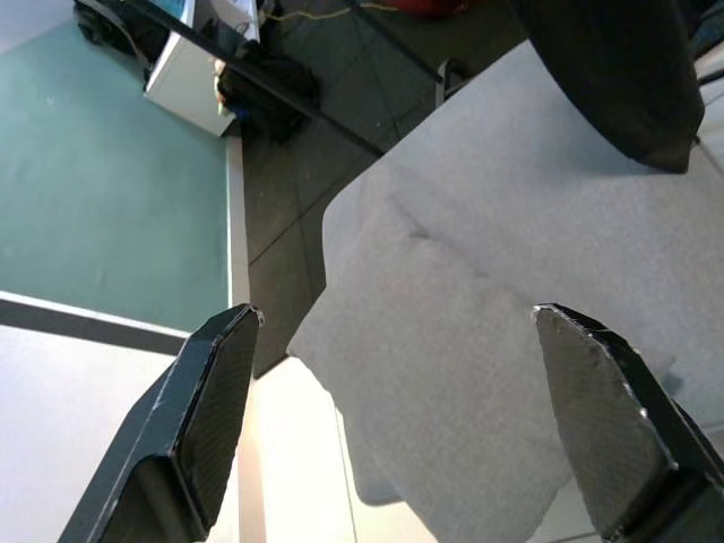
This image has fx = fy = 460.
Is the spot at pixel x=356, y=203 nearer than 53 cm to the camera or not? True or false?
false

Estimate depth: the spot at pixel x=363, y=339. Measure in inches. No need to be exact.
about 24 in

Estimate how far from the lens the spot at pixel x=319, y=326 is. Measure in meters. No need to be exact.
about 0.66 m

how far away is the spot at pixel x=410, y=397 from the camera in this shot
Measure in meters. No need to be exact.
about 0.52 m

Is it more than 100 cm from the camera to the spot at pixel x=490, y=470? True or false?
false

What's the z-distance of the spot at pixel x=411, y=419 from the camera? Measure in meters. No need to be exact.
about 0.51 m

